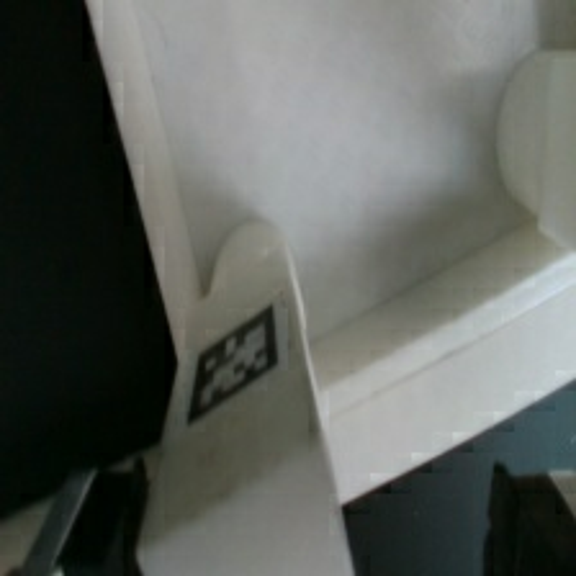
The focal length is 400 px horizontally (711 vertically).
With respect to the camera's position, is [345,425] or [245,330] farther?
[345,425]

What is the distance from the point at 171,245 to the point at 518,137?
0.122m

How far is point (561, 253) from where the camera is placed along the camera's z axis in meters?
0.145

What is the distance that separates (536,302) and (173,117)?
13.2 centimetres

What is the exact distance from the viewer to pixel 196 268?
0.150 metres

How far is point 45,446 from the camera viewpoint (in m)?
0.160

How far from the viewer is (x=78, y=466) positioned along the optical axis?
16.3 cm

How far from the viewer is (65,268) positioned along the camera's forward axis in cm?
14.9

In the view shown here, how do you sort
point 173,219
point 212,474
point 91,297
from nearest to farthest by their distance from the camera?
point 212,474 → point 173,219 → point 91,297

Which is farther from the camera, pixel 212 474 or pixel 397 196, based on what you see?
pixel 397 196

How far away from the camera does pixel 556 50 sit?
155 millimetres

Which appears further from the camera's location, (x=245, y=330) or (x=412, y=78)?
(x=412, y=78)

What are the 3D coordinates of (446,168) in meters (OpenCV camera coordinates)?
(0.060, -0.025, 0.157)

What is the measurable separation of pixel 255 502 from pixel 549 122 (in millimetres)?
118

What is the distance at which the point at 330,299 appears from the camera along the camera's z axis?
0.525 ft

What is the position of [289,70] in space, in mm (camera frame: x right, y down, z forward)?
(-1, -43, 145)

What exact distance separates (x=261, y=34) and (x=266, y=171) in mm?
27

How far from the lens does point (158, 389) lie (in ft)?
0.530

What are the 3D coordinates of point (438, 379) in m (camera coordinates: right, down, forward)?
(0.051, 0.019, 0.143)

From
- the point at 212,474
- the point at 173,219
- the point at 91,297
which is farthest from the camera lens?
the point at 91,297

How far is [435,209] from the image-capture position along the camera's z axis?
0.523 ft

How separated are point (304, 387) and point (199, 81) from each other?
3.32 inches

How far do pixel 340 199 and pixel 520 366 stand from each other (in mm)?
73
